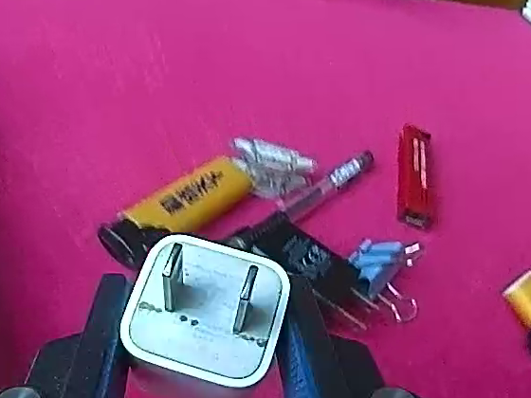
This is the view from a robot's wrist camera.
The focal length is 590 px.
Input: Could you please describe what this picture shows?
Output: A gripper is holding a white two-pronged plug charger above a bright pink surface, where a small pile of objects and a separate red item are lying.
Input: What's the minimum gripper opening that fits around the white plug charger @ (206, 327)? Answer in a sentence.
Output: The real-world width of the white plug charger @ (206, 327) is close to 2.7 cm.
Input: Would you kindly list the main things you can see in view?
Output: White plug, yellow-and-black item, pen, black two-pronged item, blue binder clip, silvery-white item, red item, gripper fingers.
